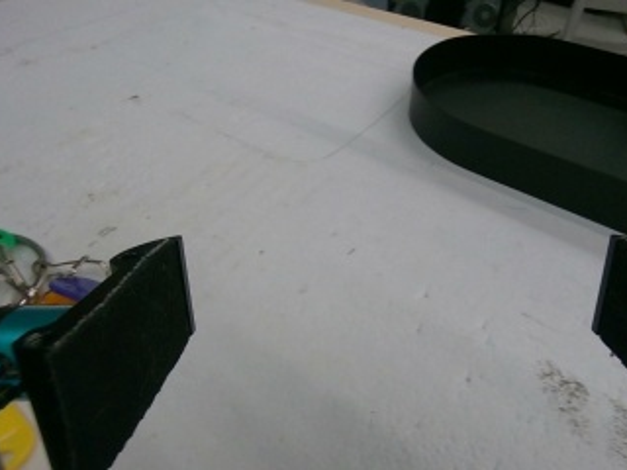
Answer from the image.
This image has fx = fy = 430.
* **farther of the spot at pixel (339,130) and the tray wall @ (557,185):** The spot at pixel (339,130)
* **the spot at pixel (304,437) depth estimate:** 6 inches
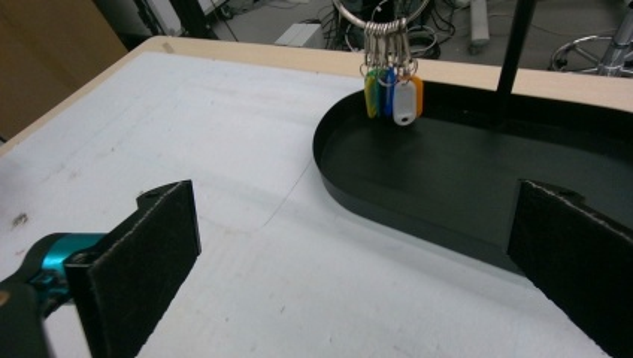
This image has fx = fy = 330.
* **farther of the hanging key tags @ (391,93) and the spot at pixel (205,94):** The spot at pixel (205,94)
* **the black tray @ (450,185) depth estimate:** 11 inches
